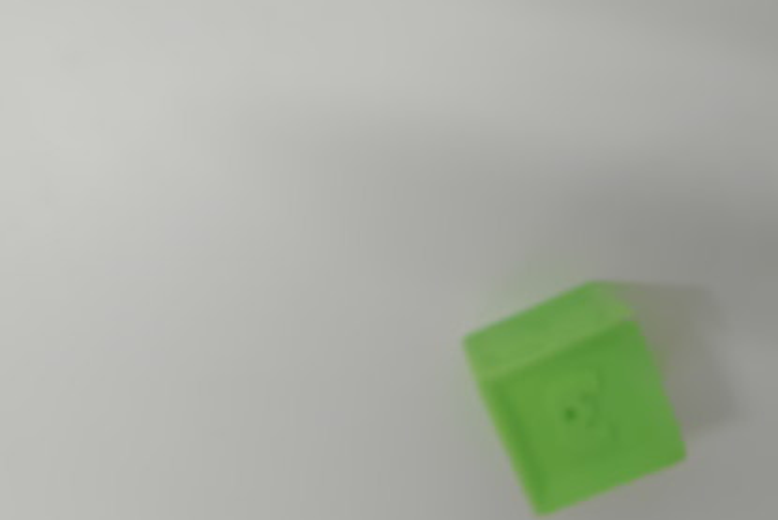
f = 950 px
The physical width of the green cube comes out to 5.4 cm.
